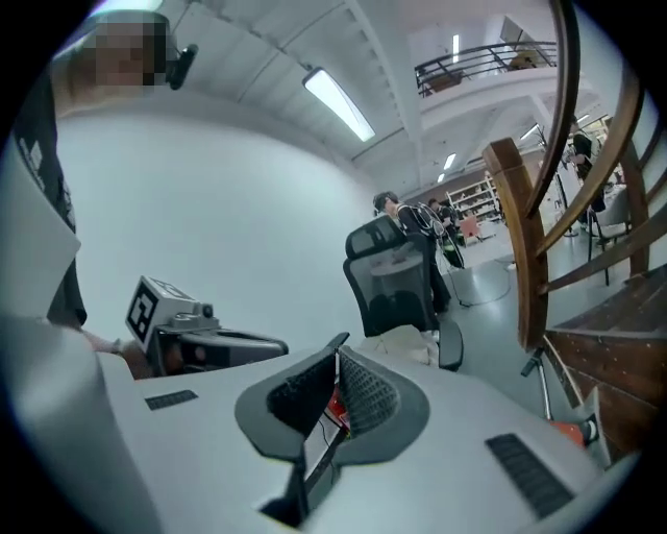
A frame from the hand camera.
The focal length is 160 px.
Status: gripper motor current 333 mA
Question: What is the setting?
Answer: A large indoor workspace.

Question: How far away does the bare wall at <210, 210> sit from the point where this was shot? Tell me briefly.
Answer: About 60.1 centimetres from the camera.

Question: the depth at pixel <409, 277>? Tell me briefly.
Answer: About 79.6 centimetres from the camera.

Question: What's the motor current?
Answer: The gripper motor current is 333 mA.

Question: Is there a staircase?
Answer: Yes, on the right.

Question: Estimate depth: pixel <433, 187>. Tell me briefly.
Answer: Its depth is about 471.1 centimetres.

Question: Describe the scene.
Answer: A fisheye view shows a dark two-jawed gripper in front of a large indoor space with pale walls and ceiling lights. A black mesh-backed chair stands near the middle, with a wooden staircase on the right and a railed upper level above. A person with a blurred face is on the left beside a device carrying a black-and-white marker, and other people are in the background.

